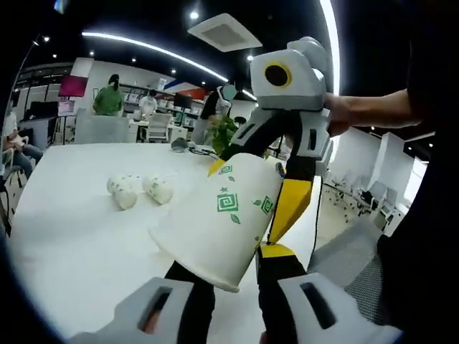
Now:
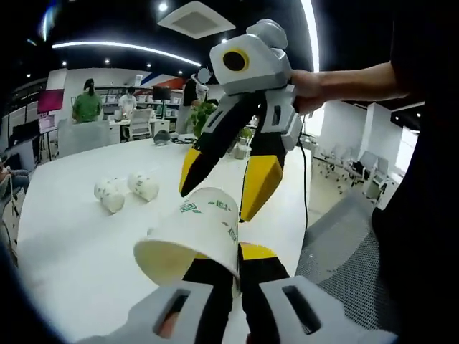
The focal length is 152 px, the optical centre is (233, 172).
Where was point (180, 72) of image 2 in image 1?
[203, 83]
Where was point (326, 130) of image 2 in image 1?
[339, 157]
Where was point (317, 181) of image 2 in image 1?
[325, 208]
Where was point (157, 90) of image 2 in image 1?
[178, 97]
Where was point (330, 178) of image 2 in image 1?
[338, 206]
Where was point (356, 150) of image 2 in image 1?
[366, 179]
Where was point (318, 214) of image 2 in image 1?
[324, 240]
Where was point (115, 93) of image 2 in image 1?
[138, 93]
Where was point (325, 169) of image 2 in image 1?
[335, 196]
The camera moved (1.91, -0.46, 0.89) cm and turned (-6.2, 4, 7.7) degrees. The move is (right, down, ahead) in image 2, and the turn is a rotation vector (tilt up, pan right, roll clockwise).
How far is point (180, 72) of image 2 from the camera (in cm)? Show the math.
Match in image 1: (203, 83)
Lens distortion: too large to triangulate
Estimated depth: about 472.1 cm
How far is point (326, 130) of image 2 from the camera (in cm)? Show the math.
Match in image 1: (339, 157)
Lens distortion: too large to triangulate
Estimated depth: about 448.6 cm
